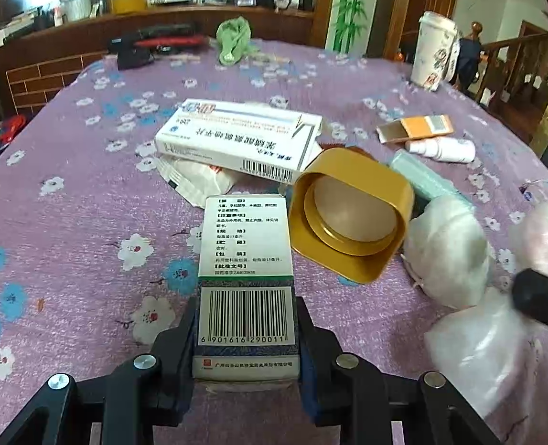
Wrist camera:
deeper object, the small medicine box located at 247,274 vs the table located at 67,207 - The table.
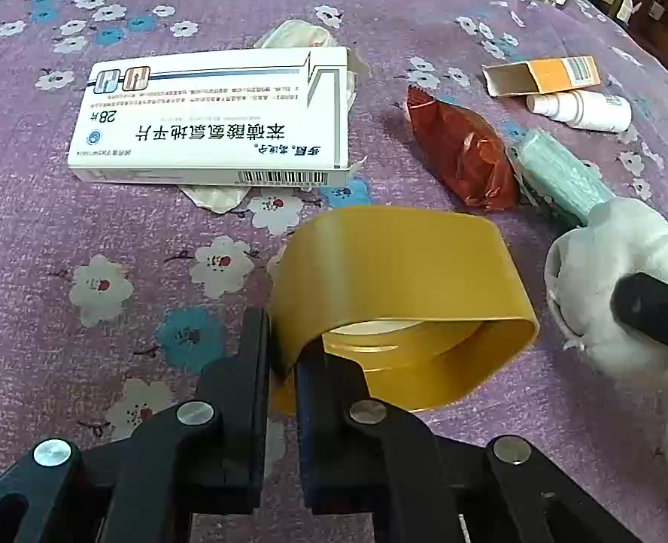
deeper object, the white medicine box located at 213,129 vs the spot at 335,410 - The white medicine box located at 213,129.
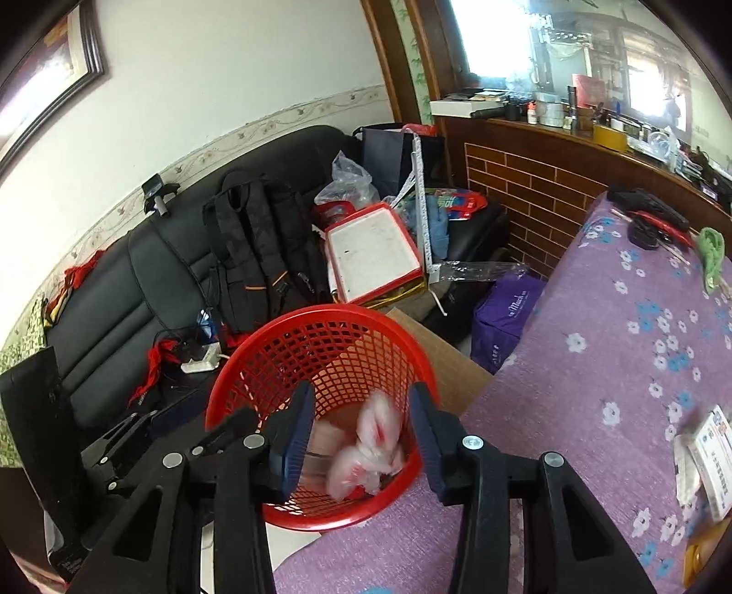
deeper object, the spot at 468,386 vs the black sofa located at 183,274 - The black sofa located at 183,274.
